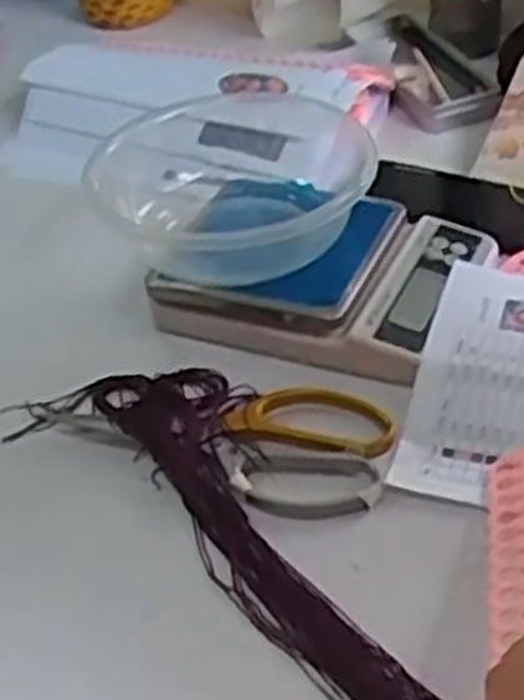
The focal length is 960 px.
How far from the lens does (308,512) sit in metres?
0.56

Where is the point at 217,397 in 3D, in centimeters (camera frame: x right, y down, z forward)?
(-2.9, 3.3, 64.7)

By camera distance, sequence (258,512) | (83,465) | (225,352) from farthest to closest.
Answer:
(225,352) → (83,465) → (258,512)

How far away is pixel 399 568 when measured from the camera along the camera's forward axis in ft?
1.70

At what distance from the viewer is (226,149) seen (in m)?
0.87

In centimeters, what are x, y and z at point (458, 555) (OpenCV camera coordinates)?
(11.0, 11.4, 52.1)

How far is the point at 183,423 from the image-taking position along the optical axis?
24.12 inches

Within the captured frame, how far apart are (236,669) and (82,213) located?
1.643ft

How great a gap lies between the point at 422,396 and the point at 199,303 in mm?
180

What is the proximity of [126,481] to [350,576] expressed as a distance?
0.16 m

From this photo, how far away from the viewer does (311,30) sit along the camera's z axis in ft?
3.59

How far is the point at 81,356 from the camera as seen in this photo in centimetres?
73.4

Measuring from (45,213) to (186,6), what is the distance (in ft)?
1.44

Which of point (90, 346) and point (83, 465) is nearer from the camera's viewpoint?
point (83, 465)

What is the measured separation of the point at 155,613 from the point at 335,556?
0.345 ft

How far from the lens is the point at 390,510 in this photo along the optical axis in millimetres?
554

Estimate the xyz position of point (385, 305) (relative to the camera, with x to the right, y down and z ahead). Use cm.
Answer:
(8.4, -2.9, 65.4)

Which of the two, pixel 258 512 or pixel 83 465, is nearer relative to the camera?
pixel 258 512

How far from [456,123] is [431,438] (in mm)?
434

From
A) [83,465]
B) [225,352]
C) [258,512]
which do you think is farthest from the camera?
[225,352]

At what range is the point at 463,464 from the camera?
57.3cm

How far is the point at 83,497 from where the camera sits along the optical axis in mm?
596

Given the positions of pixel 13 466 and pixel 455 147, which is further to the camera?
pixel 455 147
